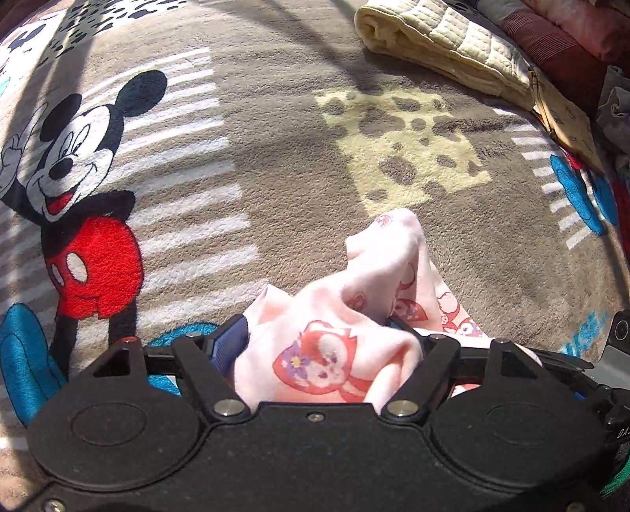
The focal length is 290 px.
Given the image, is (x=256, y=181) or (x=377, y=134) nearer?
(x=256, y=181)

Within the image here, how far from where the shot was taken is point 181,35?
0.791 ft

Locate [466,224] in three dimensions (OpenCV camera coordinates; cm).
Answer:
(11.9, -2.3, 21.2)

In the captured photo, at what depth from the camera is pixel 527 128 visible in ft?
0.929

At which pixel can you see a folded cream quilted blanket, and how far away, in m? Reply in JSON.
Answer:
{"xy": [445, 52], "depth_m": 0.257}

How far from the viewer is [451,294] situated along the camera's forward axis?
0.614 feet

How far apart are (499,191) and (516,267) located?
0.074m

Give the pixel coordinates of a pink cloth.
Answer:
[354, 311]

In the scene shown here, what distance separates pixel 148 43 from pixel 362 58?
0.247m

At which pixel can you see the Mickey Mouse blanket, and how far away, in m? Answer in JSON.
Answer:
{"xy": [275, 157], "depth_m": 0.201}

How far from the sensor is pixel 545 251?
22.1cm

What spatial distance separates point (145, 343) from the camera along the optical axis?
0.481ft

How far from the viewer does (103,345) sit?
14.1 cm

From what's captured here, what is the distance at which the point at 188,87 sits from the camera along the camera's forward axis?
0.212 metres

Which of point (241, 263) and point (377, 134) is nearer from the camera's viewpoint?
point (241, 263)

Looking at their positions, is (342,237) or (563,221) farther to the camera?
(563,221)

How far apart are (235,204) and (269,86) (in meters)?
0.121

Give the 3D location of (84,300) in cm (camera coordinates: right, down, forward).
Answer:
(-15.3, 3.1, 14.7)

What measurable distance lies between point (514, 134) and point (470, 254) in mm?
197

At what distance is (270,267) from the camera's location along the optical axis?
174mm
